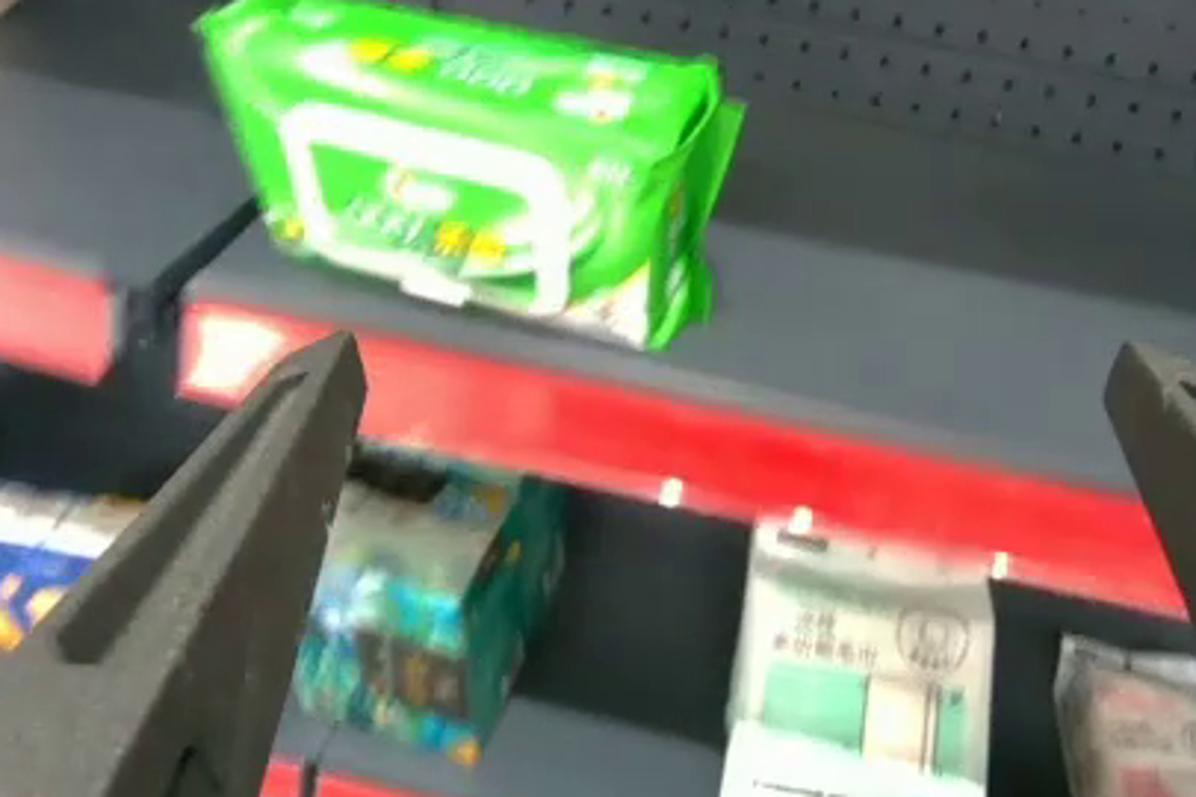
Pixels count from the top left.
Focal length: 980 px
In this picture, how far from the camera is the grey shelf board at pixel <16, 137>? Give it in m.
0.450
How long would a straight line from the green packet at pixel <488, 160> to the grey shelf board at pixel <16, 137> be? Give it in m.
0.270
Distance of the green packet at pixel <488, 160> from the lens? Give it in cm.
33.9
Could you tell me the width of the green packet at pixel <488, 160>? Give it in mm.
108
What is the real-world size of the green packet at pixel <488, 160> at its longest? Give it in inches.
7.4
